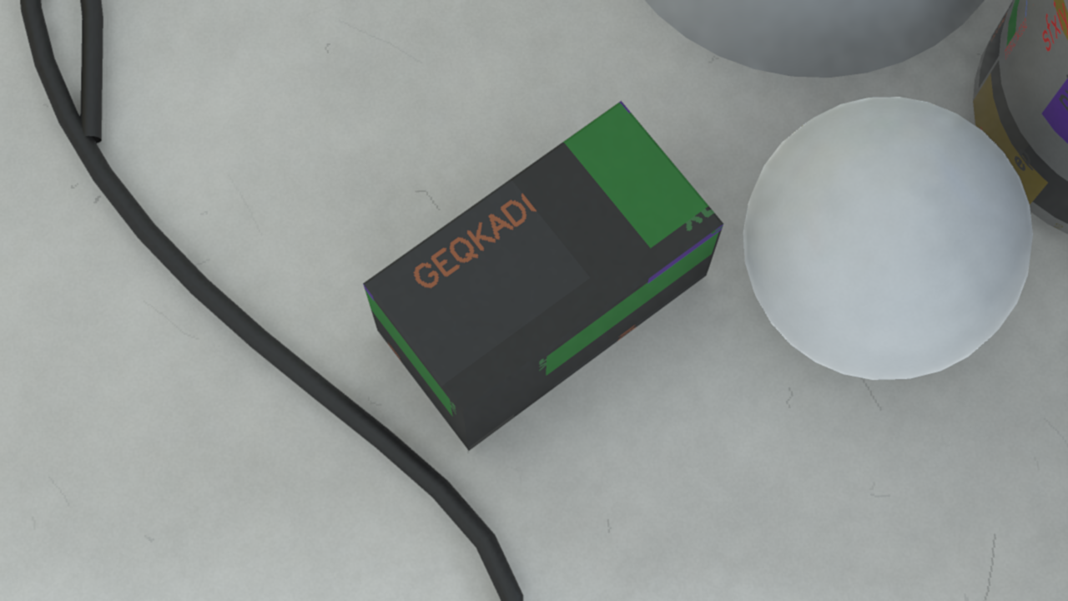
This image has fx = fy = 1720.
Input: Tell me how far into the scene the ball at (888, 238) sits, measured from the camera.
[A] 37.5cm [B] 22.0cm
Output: [A]
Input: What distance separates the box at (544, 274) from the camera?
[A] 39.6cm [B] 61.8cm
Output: [A]
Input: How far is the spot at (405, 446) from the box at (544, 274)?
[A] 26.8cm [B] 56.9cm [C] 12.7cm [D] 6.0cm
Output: [D]
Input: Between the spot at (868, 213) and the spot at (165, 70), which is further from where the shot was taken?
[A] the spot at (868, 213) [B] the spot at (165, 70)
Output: [B]
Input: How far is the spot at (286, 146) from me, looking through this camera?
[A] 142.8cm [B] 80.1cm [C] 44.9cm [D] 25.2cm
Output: [C]
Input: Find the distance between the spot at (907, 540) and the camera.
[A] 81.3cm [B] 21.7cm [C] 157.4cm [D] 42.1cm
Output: [D]
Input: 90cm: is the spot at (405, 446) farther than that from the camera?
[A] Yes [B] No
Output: [B]
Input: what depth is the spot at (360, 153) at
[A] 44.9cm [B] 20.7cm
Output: [A]
